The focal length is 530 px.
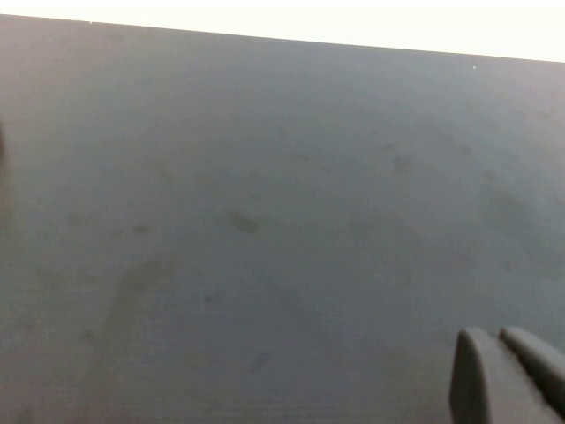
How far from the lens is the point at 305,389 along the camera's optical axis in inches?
10.46

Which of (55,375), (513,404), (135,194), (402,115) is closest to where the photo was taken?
(513,404)

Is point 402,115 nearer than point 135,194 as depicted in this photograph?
No

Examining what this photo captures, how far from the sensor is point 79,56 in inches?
19.55

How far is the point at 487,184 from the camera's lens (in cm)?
41.0

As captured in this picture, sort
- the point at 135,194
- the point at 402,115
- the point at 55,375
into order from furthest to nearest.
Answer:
1. the point at 402,115
2. the point at 135,194
3. the point at 55,375

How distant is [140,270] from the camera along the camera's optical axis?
31.1cm

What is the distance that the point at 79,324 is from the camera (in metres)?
0.28

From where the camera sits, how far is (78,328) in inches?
10.96

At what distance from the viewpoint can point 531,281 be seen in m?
0.34

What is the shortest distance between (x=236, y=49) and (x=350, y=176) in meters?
0.22

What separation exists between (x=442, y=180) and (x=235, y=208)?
16.2cm

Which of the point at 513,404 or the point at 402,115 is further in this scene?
the point at 402,115

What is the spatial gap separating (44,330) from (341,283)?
16.4cm

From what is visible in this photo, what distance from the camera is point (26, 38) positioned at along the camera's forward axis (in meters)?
0.51

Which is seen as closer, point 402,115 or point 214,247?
point 214,247

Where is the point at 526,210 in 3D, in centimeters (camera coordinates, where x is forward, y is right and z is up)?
(39.0, 17.8, 0.9)

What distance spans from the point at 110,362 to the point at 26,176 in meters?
0.16

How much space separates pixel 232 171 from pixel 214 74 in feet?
0.49

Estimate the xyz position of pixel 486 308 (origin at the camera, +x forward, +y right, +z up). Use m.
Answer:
(0.316, 0.121, -0.050)

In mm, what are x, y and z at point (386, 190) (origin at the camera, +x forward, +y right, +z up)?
(393, 77, 24)

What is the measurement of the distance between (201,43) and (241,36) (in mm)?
48

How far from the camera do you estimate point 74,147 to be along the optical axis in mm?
392
